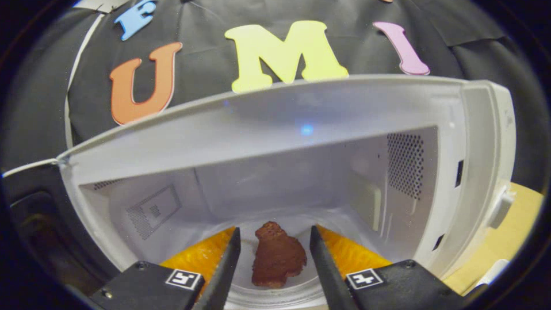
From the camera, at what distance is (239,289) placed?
6.08 inches

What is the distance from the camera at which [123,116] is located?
42.6 cm

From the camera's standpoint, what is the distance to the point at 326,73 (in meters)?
0.49

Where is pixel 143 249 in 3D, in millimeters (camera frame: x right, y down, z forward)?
(-148, 121, 139)

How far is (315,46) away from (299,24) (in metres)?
0.13

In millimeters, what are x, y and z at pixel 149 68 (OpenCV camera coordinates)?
(-415, -331, 433)

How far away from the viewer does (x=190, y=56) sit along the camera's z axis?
1.497 ft

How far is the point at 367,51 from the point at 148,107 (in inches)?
29.61

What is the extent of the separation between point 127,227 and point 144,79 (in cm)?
54.8

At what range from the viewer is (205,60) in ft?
1.53

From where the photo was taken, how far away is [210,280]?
0.227 ft

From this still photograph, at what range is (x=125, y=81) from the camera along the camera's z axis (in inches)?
16.65

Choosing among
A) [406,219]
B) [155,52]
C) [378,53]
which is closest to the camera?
[406,219]

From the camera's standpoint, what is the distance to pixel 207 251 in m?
0.10

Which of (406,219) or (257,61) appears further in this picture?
(257,61)

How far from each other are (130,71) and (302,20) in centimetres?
64.1

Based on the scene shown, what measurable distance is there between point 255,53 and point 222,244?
1.852 feet

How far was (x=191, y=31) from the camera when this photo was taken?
0.45 m

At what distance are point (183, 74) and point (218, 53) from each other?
133mm

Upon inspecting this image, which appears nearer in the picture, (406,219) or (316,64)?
(406,219)

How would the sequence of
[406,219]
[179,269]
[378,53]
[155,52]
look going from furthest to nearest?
[378,53] → [155,52] → [406,219] → [179,269]

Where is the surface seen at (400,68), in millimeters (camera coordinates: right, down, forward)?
(452, -354, 476)
